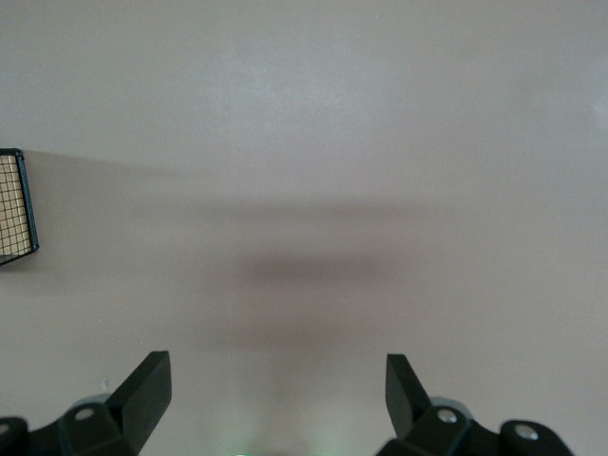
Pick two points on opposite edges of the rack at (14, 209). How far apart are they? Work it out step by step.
Actual size ≈ 16.2 cm
Opposite edges: (19, 149), (19, 257)
Size in pixels = 257 - 149 = 108 px
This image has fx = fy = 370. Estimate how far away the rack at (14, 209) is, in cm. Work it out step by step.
Distance from the camera = focal length × actual size / size in pixels = 370 × 16.2 / 108 = 55.5 cm
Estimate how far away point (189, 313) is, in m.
0.606
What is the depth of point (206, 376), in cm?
63.5
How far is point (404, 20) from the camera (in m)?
0.510
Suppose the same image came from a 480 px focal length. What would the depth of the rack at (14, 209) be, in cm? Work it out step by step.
Distance from the camera = focal length × actual size / size in pixels = 480 × 16.2 / 108 = 72.0 cm
